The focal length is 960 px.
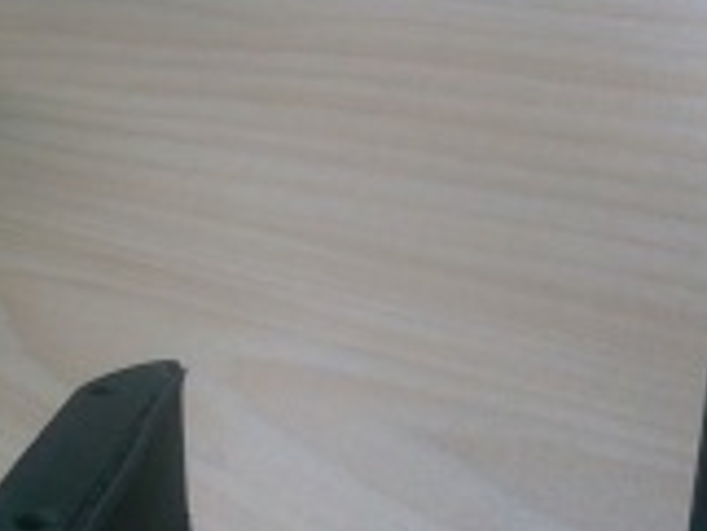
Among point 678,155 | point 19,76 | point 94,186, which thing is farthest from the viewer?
point 19,76

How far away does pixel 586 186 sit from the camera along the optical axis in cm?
20.7

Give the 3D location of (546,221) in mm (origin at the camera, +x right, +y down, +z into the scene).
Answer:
(41, -9, 205)

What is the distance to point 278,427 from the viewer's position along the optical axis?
0.193m

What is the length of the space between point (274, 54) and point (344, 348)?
100 millimetres

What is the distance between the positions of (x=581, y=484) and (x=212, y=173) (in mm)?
124

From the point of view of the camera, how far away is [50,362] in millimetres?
223

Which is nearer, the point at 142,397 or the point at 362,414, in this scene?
the point at 142,397

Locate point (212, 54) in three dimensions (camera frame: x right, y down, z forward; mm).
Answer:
(-39, -58, 273)

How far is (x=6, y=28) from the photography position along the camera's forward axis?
313 millimetres

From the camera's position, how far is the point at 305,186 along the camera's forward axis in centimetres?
23.2

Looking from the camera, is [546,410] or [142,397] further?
[546,410]

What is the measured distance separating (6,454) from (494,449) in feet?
0.359

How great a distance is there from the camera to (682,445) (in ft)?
0.547

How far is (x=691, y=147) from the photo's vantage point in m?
0.205

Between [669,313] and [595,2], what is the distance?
3.65 inches

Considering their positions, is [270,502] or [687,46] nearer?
[270,502]

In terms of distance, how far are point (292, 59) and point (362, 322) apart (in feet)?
0.297

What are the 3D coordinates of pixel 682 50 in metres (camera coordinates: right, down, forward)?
(0.075, -0.048, 0.222)

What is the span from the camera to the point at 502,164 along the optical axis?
218 millimetres

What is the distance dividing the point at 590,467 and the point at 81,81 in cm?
19.0

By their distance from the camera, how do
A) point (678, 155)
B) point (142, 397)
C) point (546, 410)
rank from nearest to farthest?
point (142, 397), point (546, 410), point (678, 155)

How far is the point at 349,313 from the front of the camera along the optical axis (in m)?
0.205
